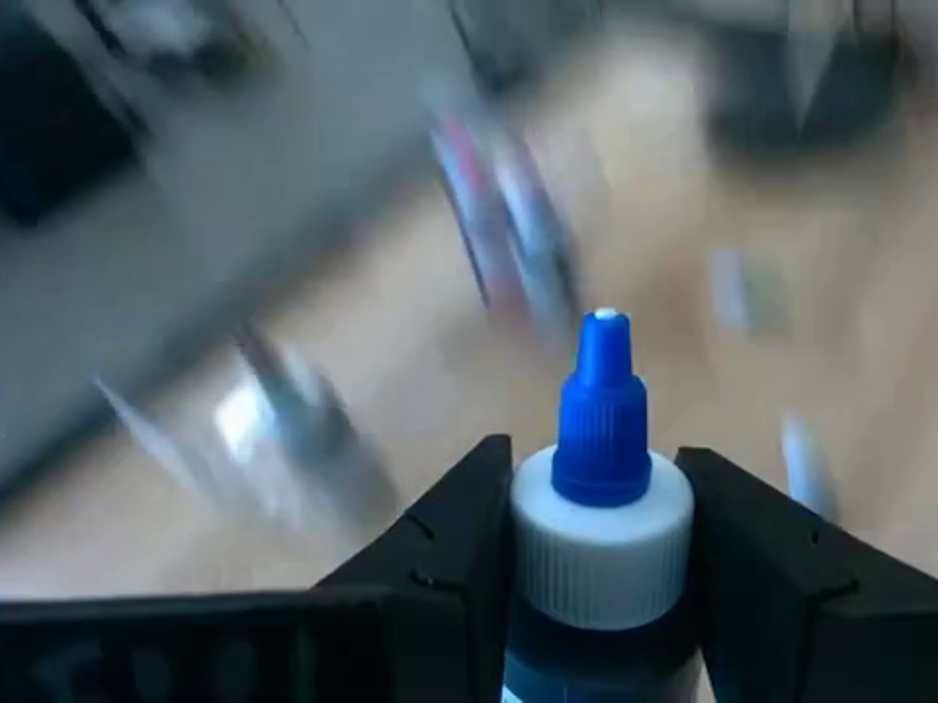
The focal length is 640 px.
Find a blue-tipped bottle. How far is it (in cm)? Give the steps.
Position in the image: (600, 637)
Edge pixels: (512, 505), (692, 505)
Span in the image = 692 - 512 = 180 px
Physical span ≈ 2.5 cm
Depth = focal length · physical span / span in the image = 640 · 2.5 / 180 = 8.9 cm
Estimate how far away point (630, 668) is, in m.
0.08
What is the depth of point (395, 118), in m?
2.23
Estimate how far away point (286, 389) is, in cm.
40.9
